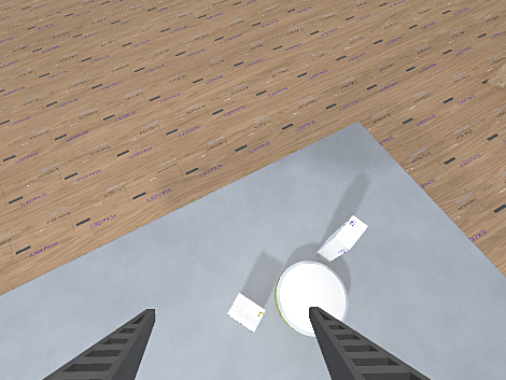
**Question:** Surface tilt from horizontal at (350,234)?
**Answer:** About 0°

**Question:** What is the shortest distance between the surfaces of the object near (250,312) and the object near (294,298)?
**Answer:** About 1.7 cm

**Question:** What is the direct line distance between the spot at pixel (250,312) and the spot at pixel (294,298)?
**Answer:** About 6.2 cm

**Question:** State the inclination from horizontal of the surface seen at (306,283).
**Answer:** About 0°

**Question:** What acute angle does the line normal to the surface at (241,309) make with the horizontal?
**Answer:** About 90°

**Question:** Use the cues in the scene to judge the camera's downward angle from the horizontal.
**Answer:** About 65°

